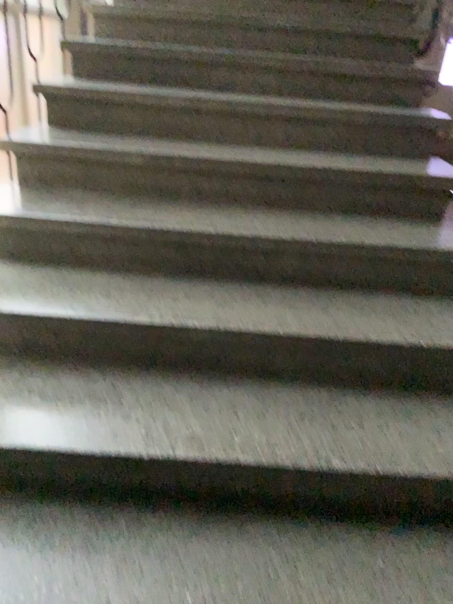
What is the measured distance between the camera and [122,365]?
1.37 metres

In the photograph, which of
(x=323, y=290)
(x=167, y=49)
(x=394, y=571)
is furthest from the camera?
(x=167, y=49)

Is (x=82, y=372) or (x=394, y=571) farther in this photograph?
(x=82, y=372)

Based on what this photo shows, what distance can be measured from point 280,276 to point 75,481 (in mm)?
824

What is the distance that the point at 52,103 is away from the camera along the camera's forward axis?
200 cm

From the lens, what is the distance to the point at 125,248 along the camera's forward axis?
1.59 metres

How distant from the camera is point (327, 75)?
2.18 meters

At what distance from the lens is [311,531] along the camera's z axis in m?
1.14

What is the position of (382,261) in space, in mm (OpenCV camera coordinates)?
(485, -104, 1560)

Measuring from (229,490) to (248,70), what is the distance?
1.77 meters

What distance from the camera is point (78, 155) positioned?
5.76ft

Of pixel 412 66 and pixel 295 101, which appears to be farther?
pixel 412 66

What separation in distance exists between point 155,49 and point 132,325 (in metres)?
1.43

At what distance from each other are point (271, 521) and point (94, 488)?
0.41 meters

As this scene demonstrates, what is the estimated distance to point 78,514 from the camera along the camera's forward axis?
3.69 feet

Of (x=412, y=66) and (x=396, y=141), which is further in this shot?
(x=412, y=66)

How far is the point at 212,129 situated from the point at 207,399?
113cm

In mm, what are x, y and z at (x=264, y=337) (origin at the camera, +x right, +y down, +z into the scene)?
(102, 111, 1334)

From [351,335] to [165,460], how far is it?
57 cm

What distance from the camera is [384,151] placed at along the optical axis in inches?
77.6

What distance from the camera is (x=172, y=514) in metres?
1.14

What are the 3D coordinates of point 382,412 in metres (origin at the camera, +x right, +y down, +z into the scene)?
(0.40, 0.30, 1.28)

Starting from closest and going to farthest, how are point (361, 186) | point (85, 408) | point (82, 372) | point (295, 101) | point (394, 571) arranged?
point (394, 571) < point (85, 408) < point (82, 372) < point (361, 186) < point (295, 101)
